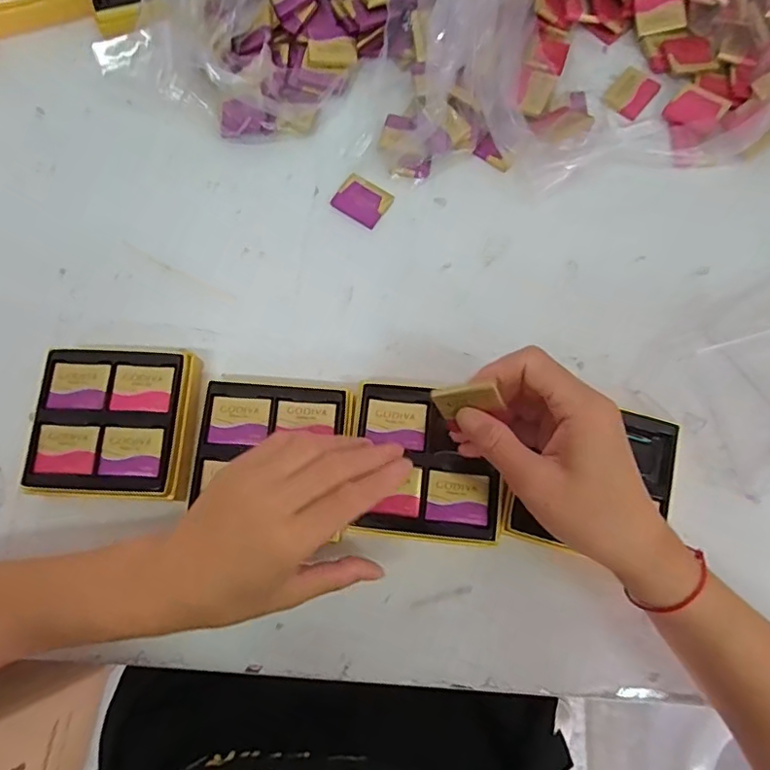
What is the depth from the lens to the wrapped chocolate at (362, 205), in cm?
41.2
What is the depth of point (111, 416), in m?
0.345
